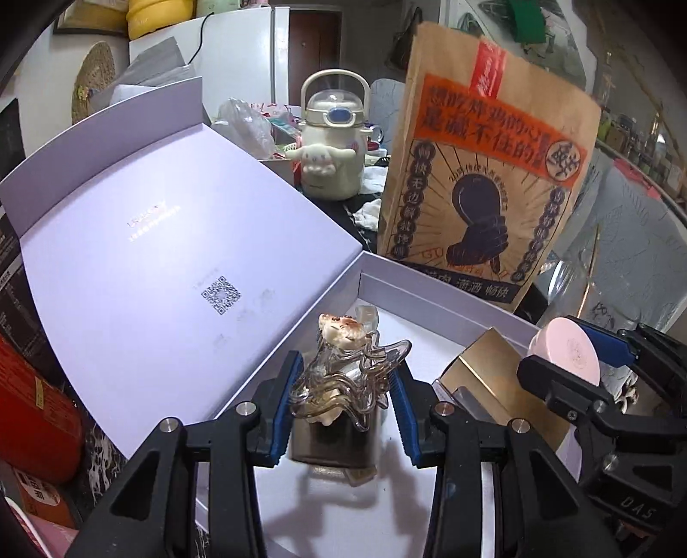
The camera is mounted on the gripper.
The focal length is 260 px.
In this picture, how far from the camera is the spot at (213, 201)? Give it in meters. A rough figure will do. The camera is 0.17 meters from the spot at (213, 201).
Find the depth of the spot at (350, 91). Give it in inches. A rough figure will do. It's roughly 12 inches from the lens.
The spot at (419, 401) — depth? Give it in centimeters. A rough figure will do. 8 centimeters, roughly.
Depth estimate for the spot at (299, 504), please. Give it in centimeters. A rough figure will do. Looks like 13 centimeters.
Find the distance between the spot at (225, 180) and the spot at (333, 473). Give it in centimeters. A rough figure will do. The distance is about 23 centimeters.
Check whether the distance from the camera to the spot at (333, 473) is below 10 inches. Yes.
